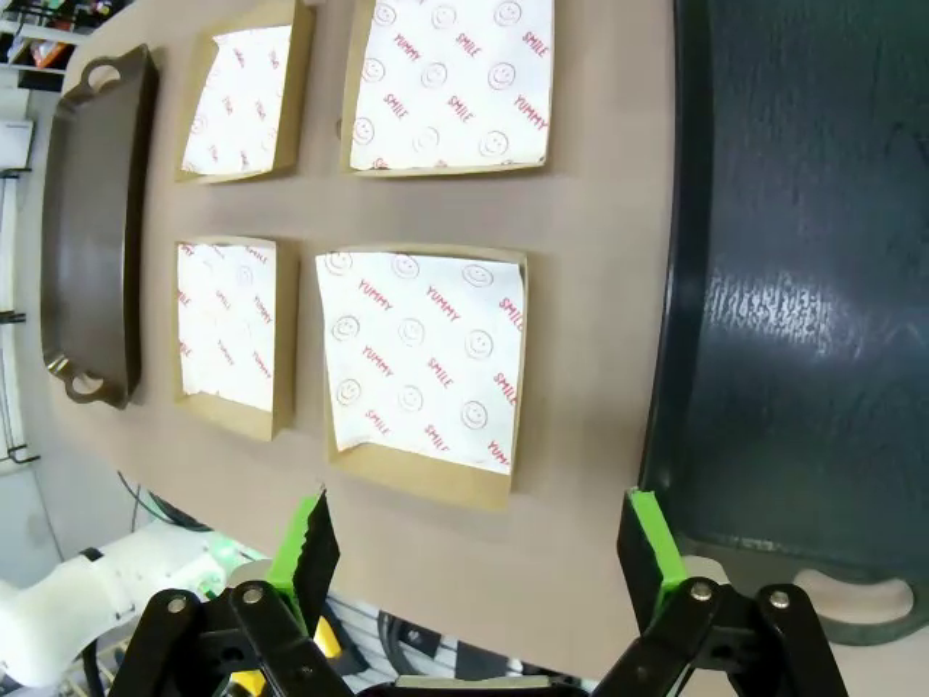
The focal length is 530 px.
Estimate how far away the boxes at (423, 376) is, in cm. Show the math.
True size ≈ 12.6 cm
Edge pixels: (325, 376), (523, 376)
Size in pixels = 523 - 325 = 198 px
Depth = focal length · true size / size in pixels = 530 · 12.6 / 198 = 33.7 cm
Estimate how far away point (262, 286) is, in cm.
38.3
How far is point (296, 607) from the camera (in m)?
0.103
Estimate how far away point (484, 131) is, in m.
0.290
